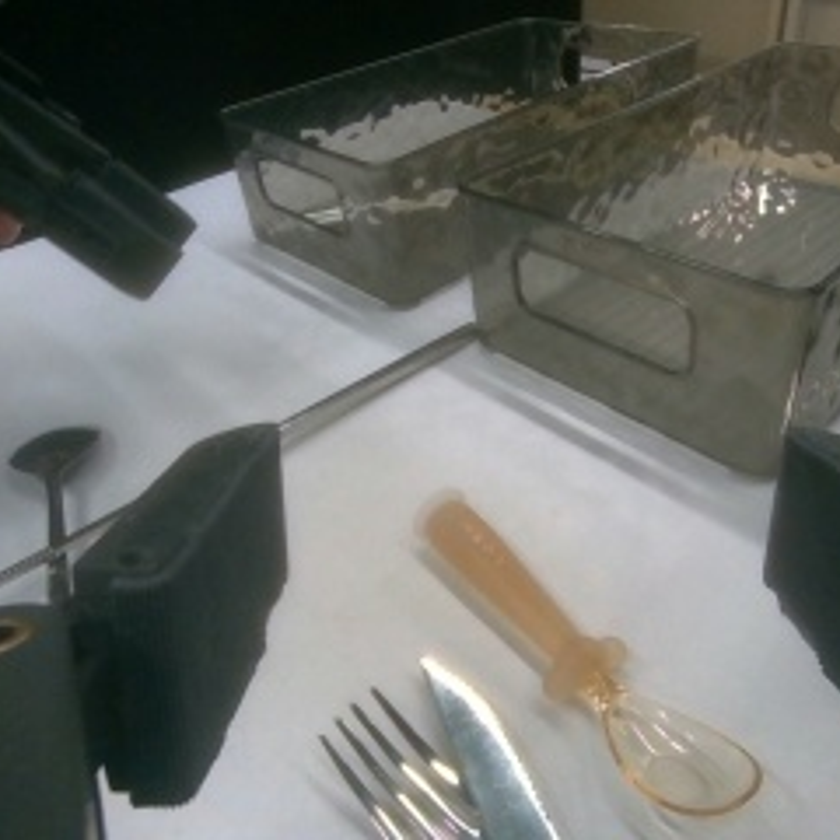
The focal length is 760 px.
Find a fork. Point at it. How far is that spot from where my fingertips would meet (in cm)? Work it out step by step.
Where the fingertips would meet: at (517, 465), depth ≈ 11.2 cm
Fork: at (418, 810), depth ≈ 18.9 cm
Ahead = object depth - fingertip depth = 18.9 - 11.2 = 7.7 cm
Right of the fingertips ≈ -1.9 cm
Down from the fingertips ≈ 9.1 cm
Straight-line distance = √(ahead² + right² + down²) = √(7.7² + (-1.9)² + 9.1²) = 12.1 cm
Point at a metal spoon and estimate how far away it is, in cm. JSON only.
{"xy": [54, 449], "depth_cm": 32.0}
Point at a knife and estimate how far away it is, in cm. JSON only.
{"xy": [498, 778], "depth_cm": 19.0}
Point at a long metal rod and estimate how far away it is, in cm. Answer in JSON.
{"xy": [449, 341], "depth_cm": 35.7}
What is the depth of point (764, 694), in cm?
20.5
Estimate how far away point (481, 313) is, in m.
0.339
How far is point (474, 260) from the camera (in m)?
0.325
